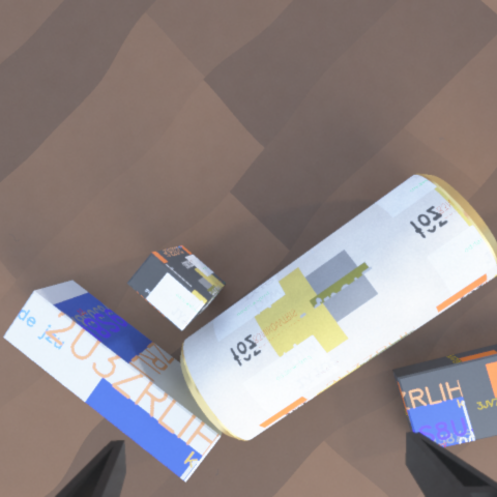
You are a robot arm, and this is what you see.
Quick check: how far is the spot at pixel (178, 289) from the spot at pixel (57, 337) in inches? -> 2.6
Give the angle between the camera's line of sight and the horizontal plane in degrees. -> 84
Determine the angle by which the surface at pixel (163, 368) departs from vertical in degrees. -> 0
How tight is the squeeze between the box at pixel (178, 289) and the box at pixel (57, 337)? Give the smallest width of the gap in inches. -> 1.2
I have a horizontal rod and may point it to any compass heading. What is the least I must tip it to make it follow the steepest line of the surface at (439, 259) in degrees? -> 7
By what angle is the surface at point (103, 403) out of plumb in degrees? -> 90
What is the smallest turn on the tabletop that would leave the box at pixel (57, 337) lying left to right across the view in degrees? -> 36
